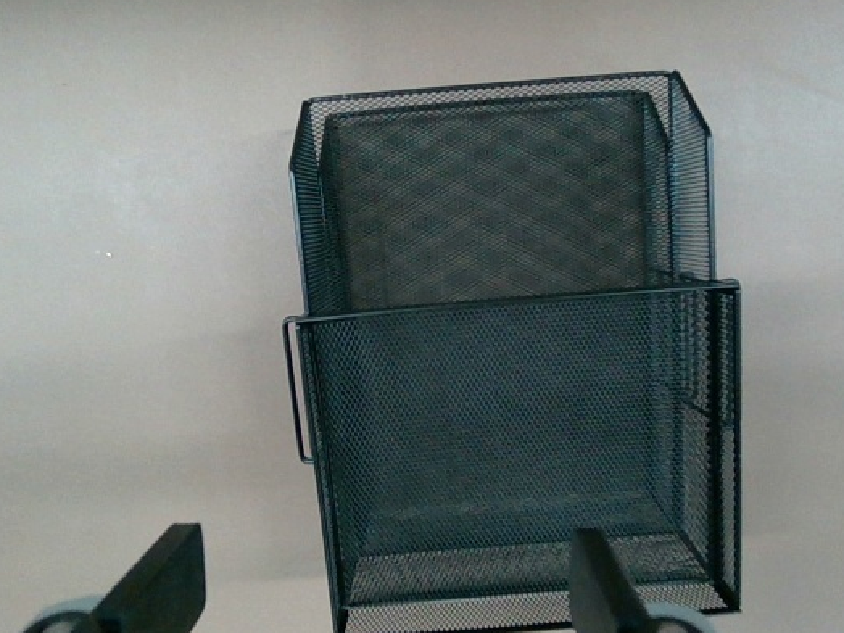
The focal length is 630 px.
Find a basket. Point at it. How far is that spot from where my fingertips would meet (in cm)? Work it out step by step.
Where the fingertips would meet: pixel (392, 543), depth: about 16.4 cm
Basket: pixel (514, 342), depth: about 49.7 cm
Ahead = object depth - fingertip depth = 49.7 - 16.4 = 33.3 cm
Right of the fingertips: about 7.5 cm
Down from the fingertips: about -3.9 cm
Straight-line distance = sqrt(ahead^2 + right^2 + down^2) = sqrt(33.3^2 + 7.5^2 + (-3.9)^2) = 34.4 cm
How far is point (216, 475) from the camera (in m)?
0.520
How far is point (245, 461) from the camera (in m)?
0.517
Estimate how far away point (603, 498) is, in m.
0.515
